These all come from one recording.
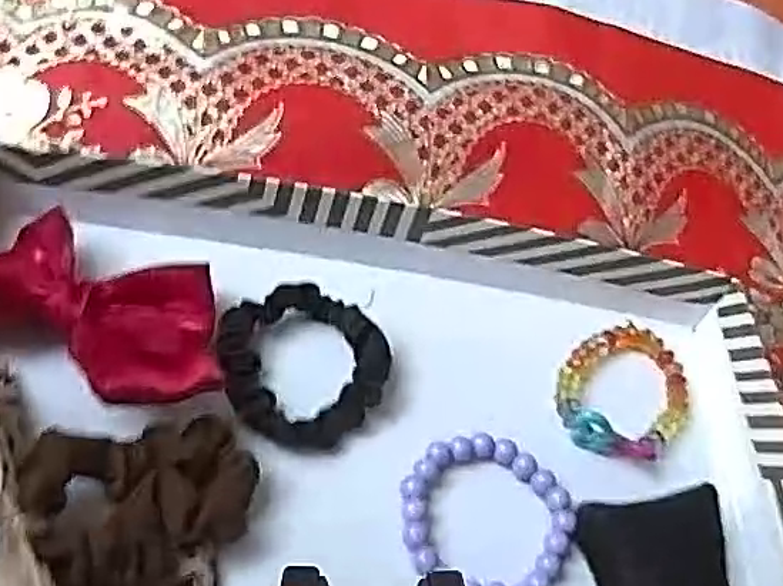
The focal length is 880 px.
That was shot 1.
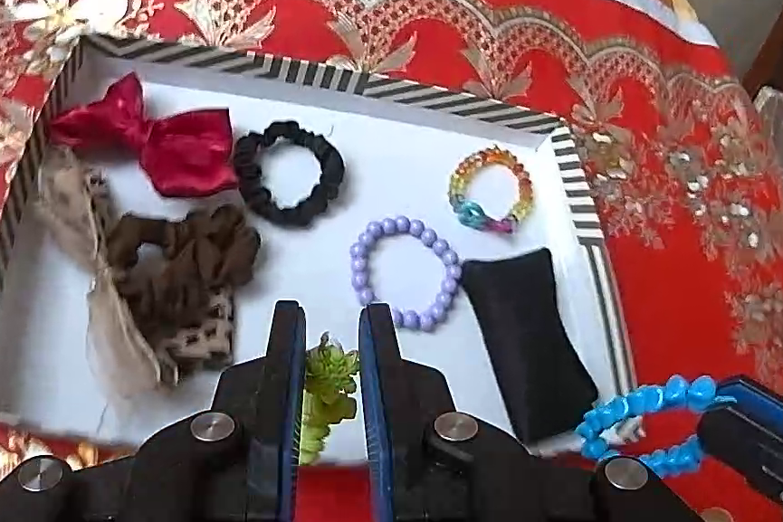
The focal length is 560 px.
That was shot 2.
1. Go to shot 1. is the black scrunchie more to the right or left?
Left
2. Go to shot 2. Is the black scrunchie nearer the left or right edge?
Left
